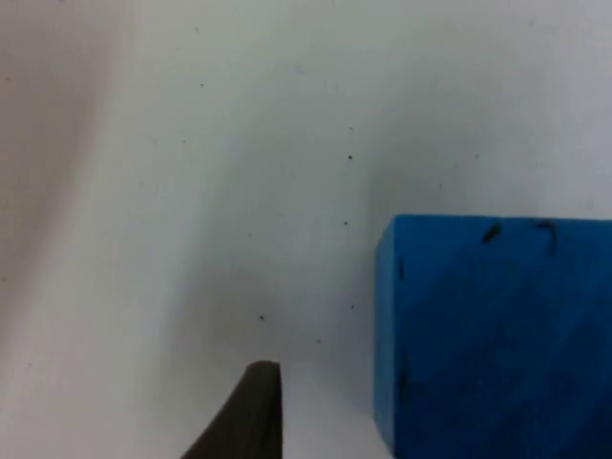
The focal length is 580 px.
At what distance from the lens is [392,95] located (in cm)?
16.5

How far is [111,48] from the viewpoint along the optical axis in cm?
17.1

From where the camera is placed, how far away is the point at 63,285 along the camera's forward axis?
0.160 meters

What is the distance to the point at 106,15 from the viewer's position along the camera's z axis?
0.568ft

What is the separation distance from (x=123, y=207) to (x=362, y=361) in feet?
0.257

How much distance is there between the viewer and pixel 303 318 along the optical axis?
0.512 feet

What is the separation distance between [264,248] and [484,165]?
64 mm

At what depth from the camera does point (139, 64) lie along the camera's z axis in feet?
0.558

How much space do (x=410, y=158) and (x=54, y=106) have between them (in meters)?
0.103

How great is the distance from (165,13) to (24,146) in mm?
56

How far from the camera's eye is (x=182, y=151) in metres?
0.166

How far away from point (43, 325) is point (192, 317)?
4.0 cm

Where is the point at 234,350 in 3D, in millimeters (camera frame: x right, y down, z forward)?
(-19, 28, 155)

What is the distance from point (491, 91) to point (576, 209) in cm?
3.9

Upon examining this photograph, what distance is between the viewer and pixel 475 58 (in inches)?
6.46

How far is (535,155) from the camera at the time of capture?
0.158 m

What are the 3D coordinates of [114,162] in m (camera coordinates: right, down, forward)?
(-0.054, -0.024, 0.166)

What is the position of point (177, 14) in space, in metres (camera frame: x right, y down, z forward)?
(-0.037, -0.068, 0.173)
